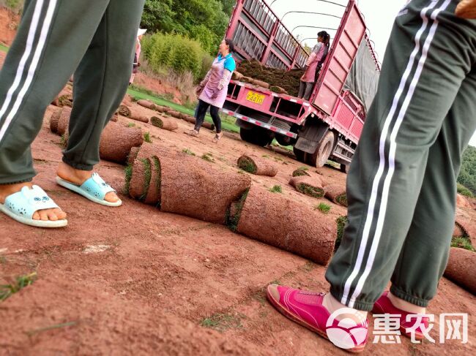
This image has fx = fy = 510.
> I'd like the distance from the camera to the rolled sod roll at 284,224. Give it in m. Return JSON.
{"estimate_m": 1.81}
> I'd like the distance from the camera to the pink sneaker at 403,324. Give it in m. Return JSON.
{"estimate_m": 1.43}
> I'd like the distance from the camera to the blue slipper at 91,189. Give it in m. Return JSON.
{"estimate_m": 1.71}
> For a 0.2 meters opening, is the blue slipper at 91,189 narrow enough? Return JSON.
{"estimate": true}
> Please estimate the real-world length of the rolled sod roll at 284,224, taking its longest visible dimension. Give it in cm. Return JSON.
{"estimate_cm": 38}
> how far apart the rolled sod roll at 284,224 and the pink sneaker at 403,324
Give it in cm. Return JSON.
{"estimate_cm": 54}
